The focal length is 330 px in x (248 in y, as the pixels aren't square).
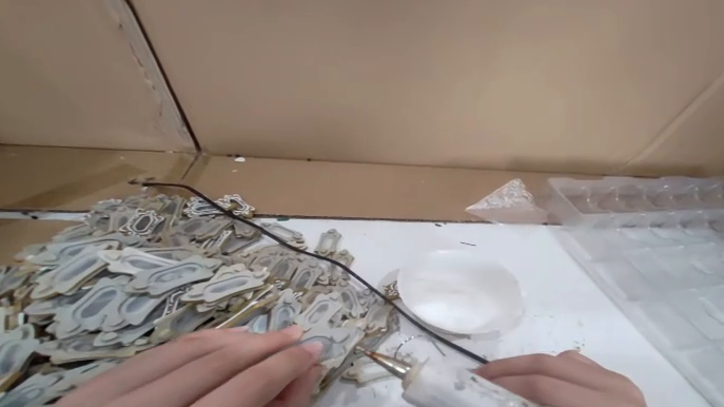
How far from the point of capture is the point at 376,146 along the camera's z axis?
1.730ft

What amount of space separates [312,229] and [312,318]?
0.181 metres

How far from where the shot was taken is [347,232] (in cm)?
40.4

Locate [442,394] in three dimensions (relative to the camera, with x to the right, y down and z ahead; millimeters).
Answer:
(31, 99, 111)

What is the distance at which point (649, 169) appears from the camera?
1.841 ft

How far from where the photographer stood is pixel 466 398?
0.108 metres

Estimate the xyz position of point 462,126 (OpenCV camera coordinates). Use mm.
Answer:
(148, -144, 506)

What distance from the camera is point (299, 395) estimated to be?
143 mm

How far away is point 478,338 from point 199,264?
249mm

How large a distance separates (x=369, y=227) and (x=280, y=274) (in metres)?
0.141

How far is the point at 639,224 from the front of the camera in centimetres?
41.0

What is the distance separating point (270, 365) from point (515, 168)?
55.6 cm

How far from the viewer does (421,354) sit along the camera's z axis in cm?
25.8

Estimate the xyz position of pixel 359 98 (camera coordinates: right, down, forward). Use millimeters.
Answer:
(2, -182, 502)

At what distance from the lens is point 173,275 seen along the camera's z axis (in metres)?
0.241

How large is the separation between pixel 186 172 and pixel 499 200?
424 millimetres

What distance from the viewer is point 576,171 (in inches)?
22.10
